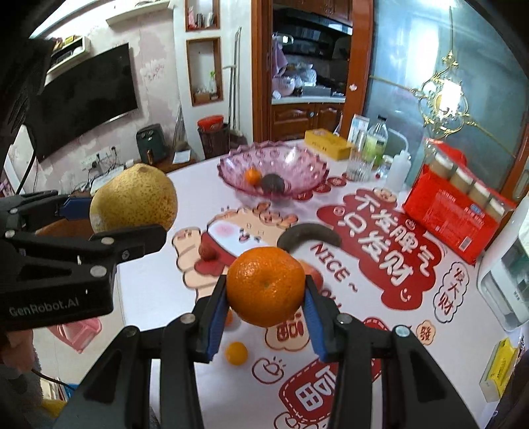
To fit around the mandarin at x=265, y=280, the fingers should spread 4 cm.
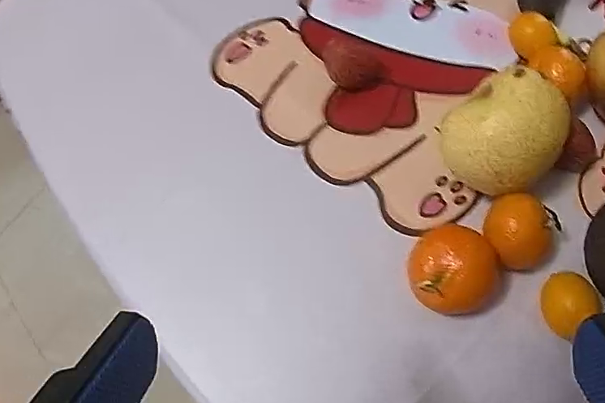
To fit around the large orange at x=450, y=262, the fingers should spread 5 cm.
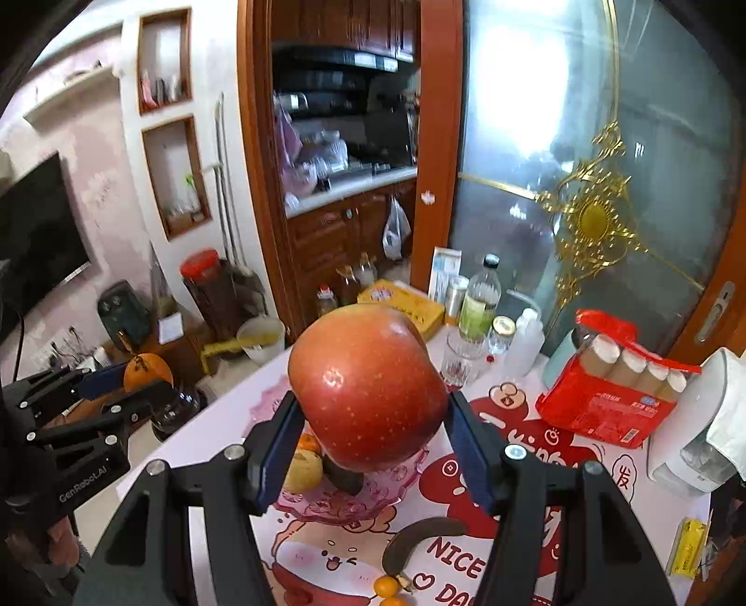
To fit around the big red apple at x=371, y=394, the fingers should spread 5 cm.
